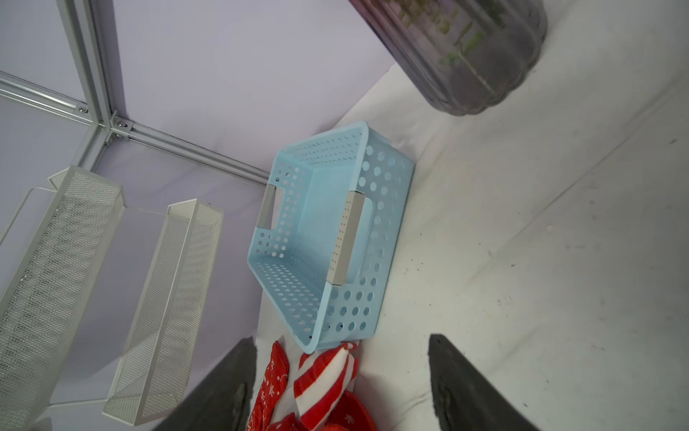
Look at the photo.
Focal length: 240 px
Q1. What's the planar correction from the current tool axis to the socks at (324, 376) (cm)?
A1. 1.7 centimeters left, then 15.0 centimeters down.

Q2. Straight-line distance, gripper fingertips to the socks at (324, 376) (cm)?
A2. Around 17.0 centimeters.

